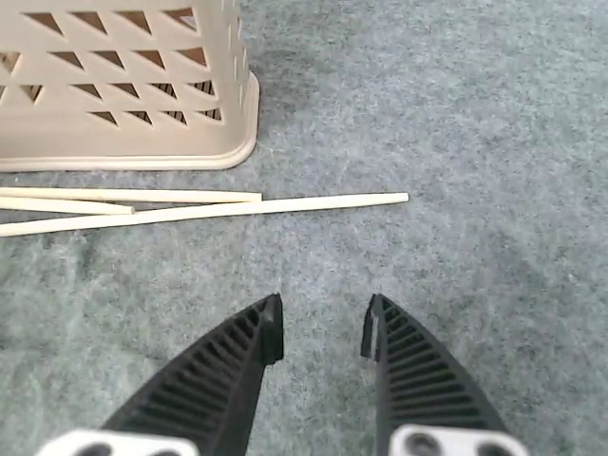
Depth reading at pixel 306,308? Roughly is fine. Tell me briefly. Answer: Estimated at 18 centimeters.
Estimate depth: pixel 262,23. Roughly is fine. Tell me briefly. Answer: Around 27 centimeters.
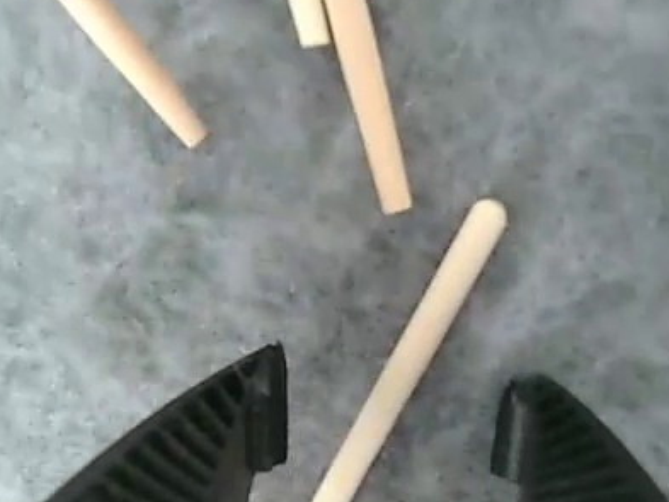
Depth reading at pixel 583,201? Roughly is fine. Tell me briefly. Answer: Estimated at 11 centimeters.
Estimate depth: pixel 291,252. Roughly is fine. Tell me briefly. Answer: Around 12 centimeters.
